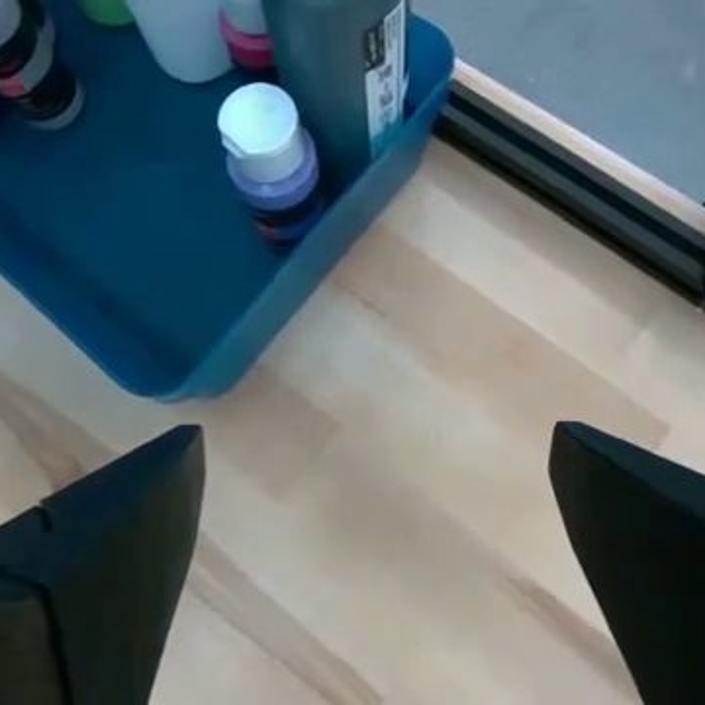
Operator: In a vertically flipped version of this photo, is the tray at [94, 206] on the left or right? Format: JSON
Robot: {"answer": "left"}
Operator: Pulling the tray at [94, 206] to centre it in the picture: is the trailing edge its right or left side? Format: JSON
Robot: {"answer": "left"}
